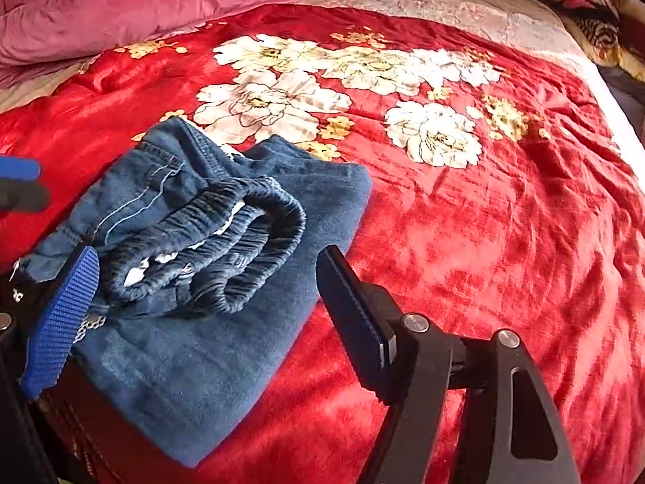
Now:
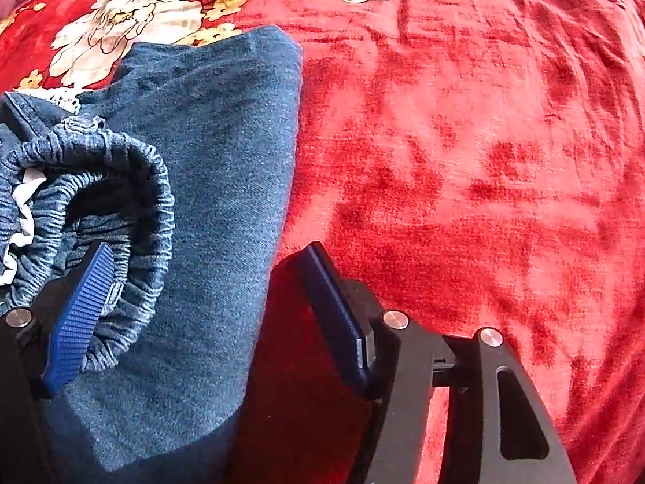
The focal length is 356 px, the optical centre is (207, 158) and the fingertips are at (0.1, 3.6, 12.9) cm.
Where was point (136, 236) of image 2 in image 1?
[264, 248]
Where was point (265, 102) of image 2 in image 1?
[347, 208]
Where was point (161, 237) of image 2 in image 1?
[284, 253]
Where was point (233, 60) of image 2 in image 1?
[336, 178]
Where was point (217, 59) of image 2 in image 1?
[327, 172]
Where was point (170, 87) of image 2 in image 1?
[294, 177]
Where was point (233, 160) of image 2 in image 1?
[322, 231]
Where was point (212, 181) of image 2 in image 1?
[308, 237]
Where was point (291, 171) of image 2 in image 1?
[348, 247]
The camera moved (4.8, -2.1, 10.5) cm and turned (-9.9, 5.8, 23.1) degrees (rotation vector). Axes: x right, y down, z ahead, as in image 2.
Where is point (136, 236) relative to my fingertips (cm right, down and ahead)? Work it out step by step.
Same point in image 1: (264, 248)
Lens distortion: too large to triangulate
Depth: about 11.2 cm
Right of the camera = (x - centre x) * depth / focal length = (136 - 207) * 11.2 / 356 = -2.2 cm
Down from the camera = (y - centre y) * depth / focal length = (236 - 158) * 11.2 / 356 = 2.5 cm
From the fingertips = (right, down, depth) - fingertips = (-2.2, 2.5, 11.2) - (0.1, 3.6, 12.9) = (-2.3, -1.1, -1.7) cm
If I closed now, would that point be between the fingertips? maybe
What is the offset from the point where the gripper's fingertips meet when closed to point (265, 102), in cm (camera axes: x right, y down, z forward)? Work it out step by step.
Same point in image 1: (347, 208)
Lens distortion: too large to triangulate
Depth: about 13.2 cm
Right of the camera = (x - centre x) * depth / focal length = (265 - 207) * 13.2 / 356 = 2.2 cm
Down from the camera = (y - centre y) * depth / focal length = (102 - 158) * 13.2 / 356 = -2.1 cm
From the fingertips = (right, down, depth) - fingertips = (2.2, -2.1, 13.2) - (0.1, 3.6, 12.9) = (2.1, -5.7, 0.3) cm
If I closed now, would that point be between the fingertips? no
